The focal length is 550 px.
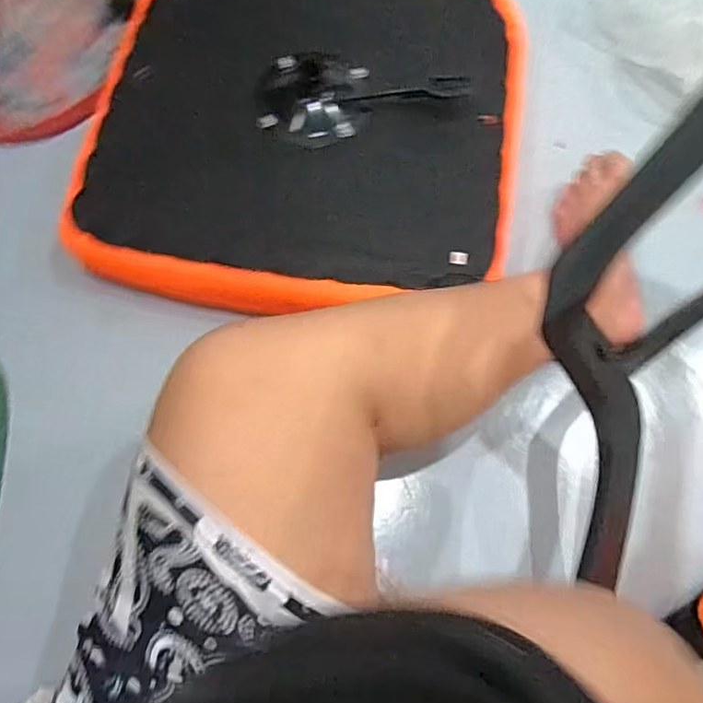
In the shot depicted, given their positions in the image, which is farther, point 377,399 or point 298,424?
point 377,399

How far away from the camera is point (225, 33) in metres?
0.63

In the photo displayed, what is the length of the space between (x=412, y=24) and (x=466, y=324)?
43.1 centimetres

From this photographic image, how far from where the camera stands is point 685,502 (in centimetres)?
52.3

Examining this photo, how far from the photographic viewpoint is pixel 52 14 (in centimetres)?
70.0

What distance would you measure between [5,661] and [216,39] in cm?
67.4

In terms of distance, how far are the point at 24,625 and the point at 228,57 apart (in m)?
0.63

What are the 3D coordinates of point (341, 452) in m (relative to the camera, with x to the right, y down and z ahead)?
(-0.006, 0.065, 0.349)

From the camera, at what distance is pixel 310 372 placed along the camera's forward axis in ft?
1.14

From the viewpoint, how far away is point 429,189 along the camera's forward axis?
0.57m

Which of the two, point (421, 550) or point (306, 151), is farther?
point (306, 151)

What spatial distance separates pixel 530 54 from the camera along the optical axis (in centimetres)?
74.6

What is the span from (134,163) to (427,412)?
421 millimetres

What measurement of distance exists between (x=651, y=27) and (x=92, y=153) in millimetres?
667

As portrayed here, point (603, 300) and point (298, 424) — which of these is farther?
point (603, 300)

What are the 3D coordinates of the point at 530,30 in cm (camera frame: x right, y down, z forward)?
(24.5, -43.7, 74.7)

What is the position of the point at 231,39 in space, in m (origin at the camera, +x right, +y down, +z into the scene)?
(-0.136, -0.356, 0.633)

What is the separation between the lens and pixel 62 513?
1.839 ft

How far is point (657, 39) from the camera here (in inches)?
25.87

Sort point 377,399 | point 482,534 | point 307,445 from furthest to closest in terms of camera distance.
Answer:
point 482,534
point 377,399
point 307,445

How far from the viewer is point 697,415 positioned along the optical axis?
545mm

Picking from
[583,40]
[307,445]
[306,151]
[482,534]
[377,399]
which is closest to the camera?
[307,445]

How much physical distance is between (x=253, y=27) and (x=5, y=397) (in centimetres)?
49.2
